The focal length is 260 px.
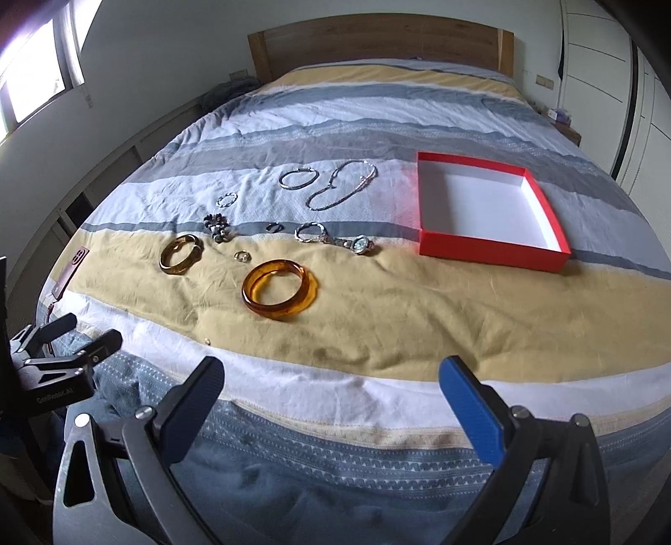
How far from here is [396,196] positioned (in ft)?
1.18

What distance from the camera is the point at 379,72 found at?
1037 millimetres

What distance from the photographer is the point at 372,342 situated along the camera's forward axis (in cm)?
23.0

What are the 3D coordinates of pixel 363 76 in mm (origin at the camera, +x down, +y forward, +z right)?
(-1095, 1046, 170)

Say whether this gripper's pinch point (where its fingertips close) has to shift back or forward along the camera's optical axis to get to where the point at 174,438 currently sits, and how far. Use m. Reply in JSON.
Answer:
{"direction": "back", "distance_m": 0.071}

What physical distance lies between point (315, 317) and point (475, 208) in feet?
0.93

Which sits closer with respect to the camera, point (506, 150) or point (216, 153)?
point (506, 150)

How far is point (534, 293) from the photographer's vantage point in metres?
0.23

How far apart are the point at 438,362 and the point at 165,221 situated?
50.0cm

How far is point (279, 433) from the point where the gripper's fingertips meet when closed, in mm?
111

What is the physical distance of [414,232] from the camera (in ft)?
1.02

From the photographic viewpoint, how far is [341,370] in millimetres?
222

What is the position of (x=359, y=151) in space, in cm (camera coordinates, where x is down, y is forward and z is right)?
(-25.7, 46.1, 5.4)

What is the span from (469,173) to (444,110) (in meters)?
0.48

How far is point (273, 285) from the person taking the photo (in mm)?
286

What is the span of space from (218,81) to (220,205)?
6.657 ft

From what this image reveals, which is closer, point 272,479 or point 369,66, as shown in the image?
point 272,479

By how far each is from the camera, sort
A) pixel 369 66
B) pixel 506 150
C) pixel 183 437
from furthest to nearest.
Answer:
pixel 369 66, pixel 506 150, pixel 183 437

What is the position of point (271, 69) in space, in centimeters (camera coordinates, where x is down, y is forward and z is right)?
(-157.9, 139.3, -44.7)

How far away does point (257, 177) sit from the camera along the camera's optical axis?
461mm

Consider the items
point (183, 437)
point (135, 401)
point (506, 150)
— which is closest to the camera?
point (183, 437)

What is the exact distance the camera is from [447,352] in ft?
0.70

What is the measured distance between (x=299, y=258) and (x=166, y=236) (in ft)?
0.89

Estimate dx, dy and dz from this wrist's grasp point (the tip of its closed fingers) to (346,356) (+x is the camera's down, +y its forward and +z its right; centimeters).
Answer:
(3.1, 9.9, 1.2)

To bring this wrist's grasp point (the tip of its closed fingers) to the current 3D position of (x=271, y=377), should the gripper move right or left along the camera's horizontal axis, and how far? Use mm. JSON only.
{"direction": "left", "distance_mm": 56}

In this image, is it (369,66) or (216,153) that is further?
(369,66)

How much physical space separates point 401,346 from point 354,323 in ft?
0.16
